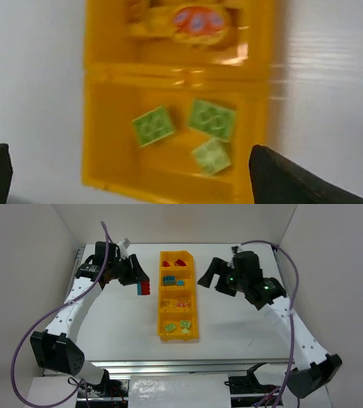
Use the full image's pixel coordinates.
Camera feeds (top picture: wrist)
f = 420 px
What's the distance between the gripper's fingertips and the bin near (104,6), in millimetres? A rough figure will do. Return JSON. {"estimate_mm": 316}
